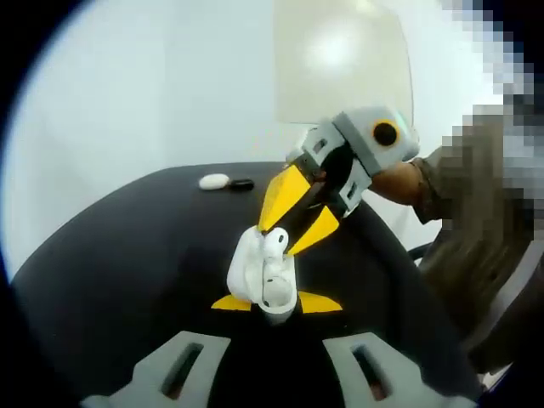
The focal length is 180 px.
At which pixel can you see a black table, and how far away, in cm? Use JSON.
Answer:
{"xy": [127, 247], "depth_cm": 16.0}

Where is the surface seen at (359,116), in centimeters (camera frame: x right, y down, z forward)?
(7.5, -8.6, 13.9)

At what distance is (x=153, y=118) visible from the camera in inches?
21.51

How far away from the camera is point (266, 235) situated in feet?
0.372

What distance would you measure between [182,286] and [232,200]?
0.186m

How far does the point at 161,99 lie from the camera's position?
0.549 m

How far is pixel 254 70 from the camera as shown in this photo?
0.512 meters

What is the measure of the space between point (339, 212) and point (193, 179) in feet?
1.343

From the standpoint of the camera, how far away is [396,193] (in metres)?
0.274

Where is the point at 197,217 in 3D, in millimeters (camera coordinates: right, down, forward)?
(-112, 10, 236)

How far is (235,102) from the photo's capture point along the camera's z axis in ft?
1.872

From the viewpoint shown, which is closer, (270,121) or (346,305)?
(346,305)

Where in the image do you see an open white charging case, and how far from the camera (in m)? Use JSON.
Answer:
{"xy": [263, 276], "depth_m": 0.093}

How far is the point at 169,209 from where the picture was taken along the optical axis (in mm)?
263

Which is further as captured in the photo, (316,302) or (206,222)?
(206,222)

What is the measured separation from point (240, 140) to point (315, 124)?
28.4cm

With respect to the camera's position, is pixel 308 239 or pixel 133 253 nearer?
pixel 308 239

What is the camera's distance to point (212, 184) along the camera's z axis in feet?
1.124

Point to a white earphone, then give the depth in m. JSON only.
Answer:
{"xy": [274, 244], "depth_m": 0.109}

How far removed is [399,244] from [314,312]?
6.17 inches
